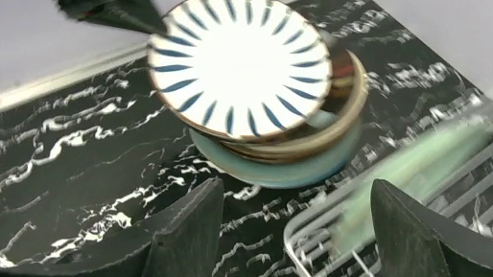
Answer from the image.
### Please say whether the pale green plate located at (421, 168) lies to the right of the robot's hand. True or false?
True

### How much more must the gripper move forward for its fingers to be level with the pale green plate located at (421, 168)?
85 mm

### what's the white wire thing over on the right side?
looks like a dish rack

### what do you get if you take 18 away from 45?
27

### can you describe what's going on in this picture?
a stack of dishes sits on a black surface with white marble veins, topped by a white one with blue dashes around its edge. to the right there's a white wire rack holding something pale green. dark gripper fingers poke in from the bottom, and another dark object shows at the top left.

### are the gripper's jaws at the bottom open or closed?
they're open, with a wide gap between them.

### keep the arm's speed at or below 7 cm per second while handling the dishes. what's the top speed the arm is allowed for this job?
7 cm per second

